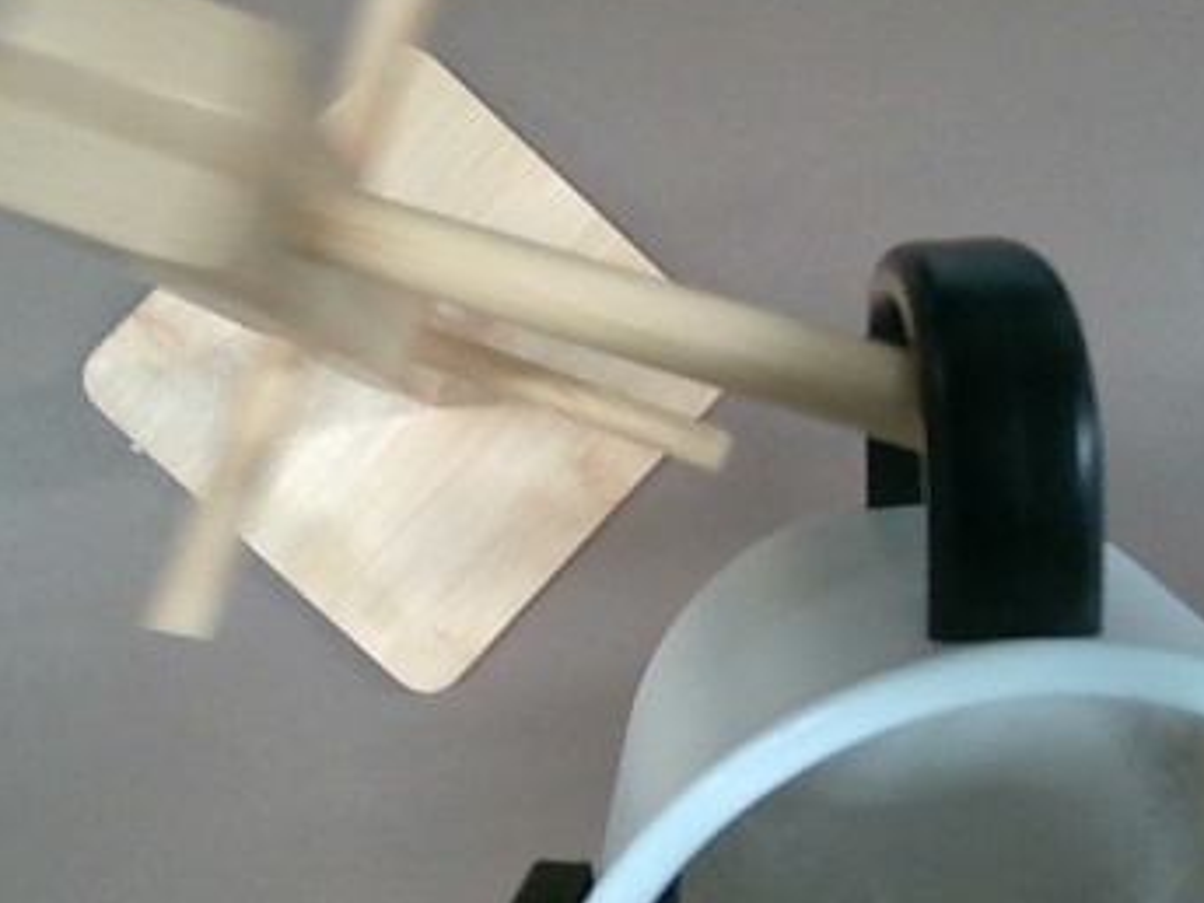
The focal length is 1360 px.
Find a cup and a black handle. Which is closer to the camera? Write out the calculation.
Cup: at (1118, 869), depth ≈ 19.4 cm
Black handle: at (1006, 477), depth ≈ 11.8 cm
Depths: 11.8 < 19.4
Answer: black handle
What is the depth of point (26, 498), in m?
0.452
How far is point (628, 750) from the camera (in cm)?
15.0
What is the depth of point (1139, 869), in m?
0.193
